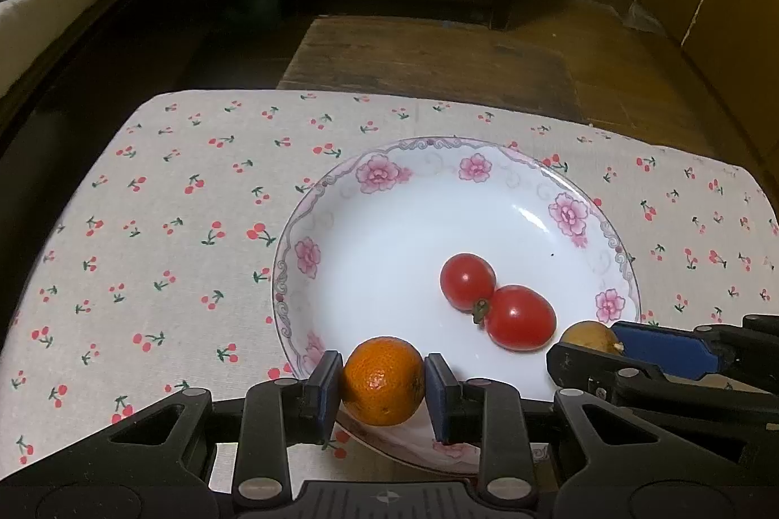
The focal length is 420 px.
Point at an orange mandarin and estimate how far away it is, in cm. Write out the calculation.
Position in the image: (383, 380)
Edges: (383, 336), (383, 426)
Span in pixels = 426 - 336 = 90 px
Real span ≈ 3.2 cm
Distance from the camera = focal length · real span / span in pixels = 420 · 3.2 / 90 = 14.9 cm
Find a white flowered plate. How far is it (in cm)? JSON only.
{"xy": [389, 174], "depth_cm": 24.3}
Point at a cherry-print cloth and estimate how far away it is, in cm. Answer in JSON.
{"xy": [163, 236], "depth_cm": 23.7}
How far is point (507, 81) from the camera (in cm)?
35.4
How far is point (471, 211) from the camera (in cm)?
24.8
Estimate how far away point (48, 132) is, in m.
0.248
